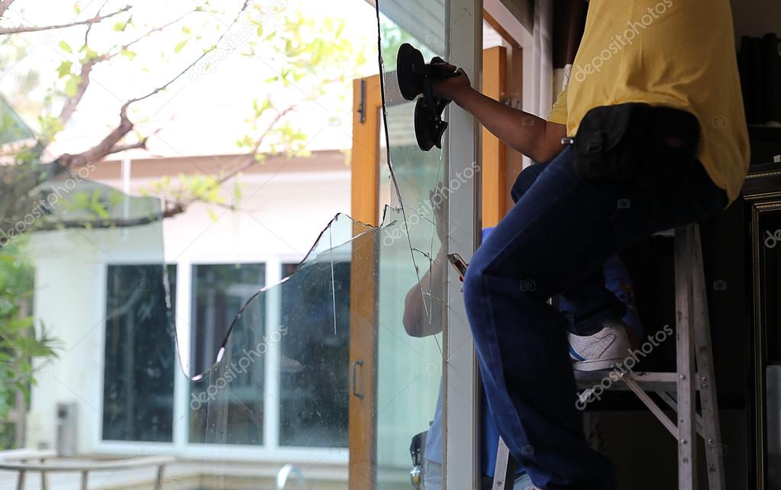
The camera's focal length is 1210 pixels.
<question>What's the camera's distance to the hand gripping suction cup? No need to be exact.</question>
<answer>~10 ft</answer>
<question>Tell me if the white sneaker at column 600, row 348 would slide into a 0.1 ft opening without touching the sides.</question>
<answer>No</answer>
